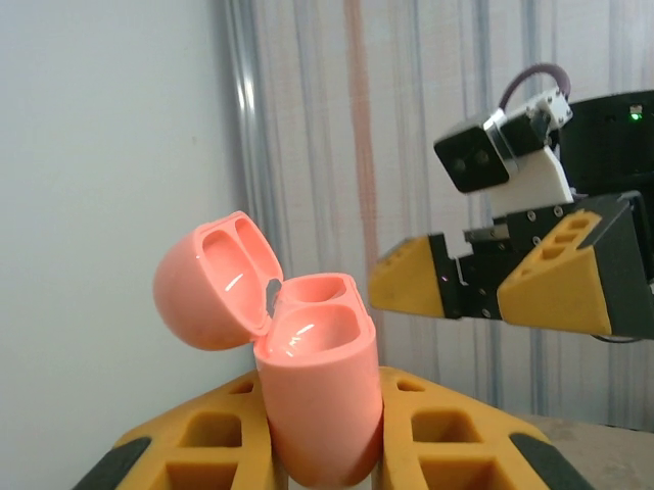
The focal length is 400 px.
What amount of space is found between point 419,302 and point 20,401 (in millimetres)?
569

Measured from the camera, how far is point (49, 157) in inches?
22.01

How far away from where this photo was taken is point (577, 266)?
153 mm

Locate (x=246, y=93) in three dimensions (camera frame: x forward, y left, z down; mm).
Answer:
(870, 167, -327)

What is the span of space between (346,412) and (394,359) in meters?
0.809

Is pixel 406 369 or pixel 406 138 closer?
pixel 406 138

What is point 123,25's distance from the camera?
66.2 centimetres

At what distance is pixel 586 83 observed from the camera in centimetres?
61.4

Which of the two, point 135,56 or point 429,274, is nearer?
point 429,274

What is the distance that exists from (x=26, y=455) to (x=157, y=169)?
1.560 feet

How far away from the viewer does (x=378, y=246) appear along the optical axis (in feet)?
2.650

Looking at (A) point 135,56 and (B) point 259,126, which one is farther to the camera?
(B) point 259,126

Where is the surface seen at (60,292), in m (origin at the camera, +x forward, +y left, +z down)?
(0.575, 0.382, 0.073)

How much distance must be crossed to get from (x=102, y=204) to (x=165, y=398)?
37.5 cm

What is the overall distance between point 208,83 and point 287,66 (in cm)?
17.2

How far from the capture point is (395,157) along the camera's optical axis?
0.764 m

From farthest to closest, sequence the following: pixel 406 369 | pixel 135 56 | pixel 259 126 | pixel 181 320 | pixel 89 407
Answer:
pixel 259 126, pixel 406 369, pixel 135 56, pixel 89 407, pixel 181 320

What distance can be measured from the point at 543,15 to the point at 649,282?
2.017 feet

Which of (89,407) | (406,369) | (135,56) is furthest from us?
(406,369)

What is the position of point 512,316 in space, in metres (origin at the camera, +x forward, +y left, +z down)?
(0.163, -0.078, 0.031)

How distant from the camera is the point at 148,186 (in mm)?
709

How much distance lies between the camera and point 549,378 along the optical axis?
69.9 cm

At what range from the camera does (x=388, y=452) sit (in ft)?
0.192
